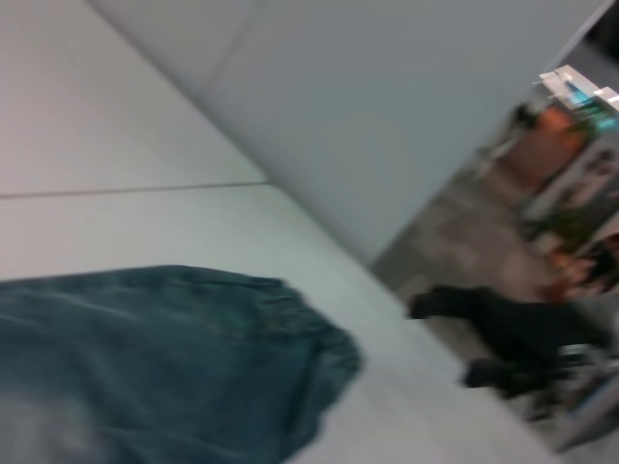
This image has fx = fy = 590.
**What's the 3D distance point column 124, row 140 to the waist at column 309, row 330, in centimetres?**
approx. 30.3 centimeters

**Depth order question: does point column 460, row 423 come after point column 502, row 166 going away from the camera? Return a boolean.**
false

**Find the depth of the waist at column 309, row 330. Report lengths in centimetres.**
approx. 57.0 centimeters

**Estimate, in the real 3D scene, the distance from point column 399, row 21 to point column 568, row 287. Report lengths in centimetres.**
approx. 420.9 centimeters

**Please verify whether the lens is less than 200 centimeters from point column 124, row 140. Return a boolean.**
true

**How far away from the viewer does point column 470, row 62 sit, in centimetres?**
approx. 75.3 centimeters

